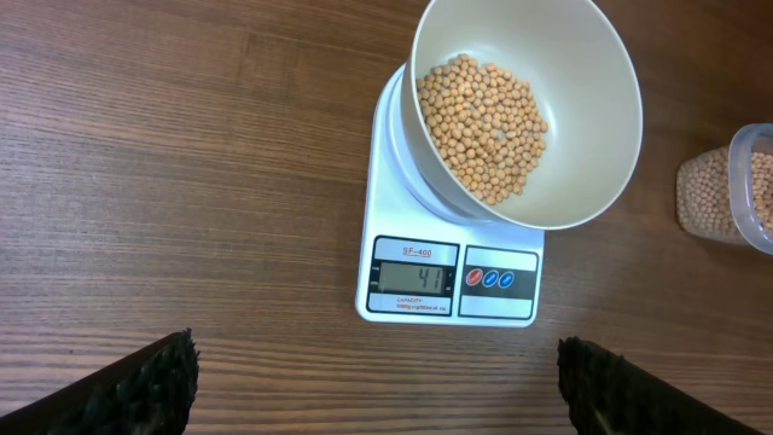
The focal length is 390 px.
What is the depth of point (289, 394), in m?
0.270
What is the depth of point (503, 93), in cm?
28.4
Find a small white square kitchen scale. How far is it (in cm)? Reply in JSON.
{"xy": [449, 264], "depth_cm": 29.6}
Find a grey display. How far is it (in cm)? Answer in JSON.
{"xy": [412, 278], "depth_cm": 28.8}
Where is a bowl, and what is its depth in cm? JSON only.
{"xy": [551, 40], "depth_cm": 28.6}
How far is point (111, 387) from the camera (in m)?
0.067
